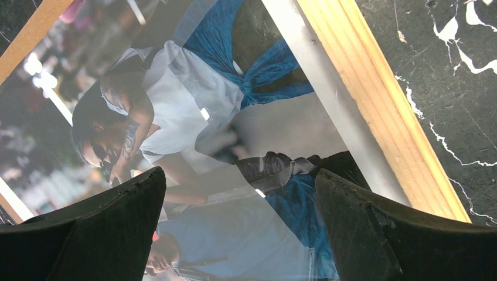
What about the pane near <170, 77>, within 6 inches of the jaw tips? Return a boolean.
true
